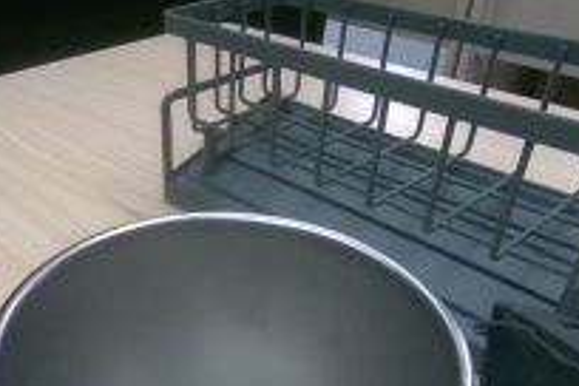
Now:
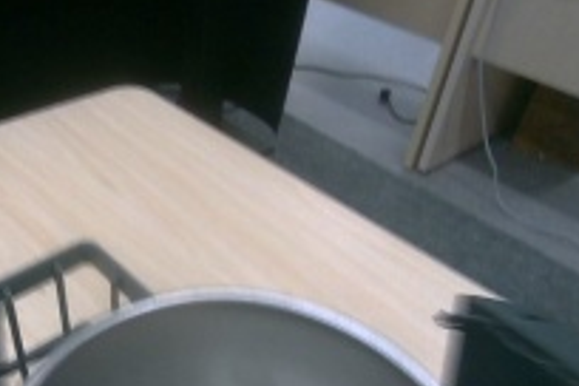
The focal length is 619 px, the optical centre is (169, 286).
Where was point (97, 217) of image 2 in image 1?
hidden
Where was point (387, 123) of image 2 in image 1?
hidden
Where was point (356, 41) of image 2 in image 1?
hidden
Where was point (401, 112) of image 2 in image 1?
hidden
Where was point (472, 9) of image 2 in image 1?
[473, 11]
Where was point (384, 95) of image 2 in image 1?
hidden
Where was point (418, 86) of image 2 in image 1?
hidden
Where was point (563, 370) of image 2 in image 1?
on the gripper
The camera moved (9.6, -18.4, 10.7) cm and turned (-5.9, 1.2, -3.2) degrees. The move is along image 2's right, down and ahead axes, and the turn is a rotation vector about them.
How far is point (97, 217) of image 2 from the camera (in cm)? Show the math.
In image 1: hidden, so can't triangulate
Depth by eye ≈ 40.4 cm
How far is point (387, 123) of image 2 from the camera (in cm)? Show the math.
In image 1: hidden, so can't triangulate
Depth by eye ≈ 188.3 cm
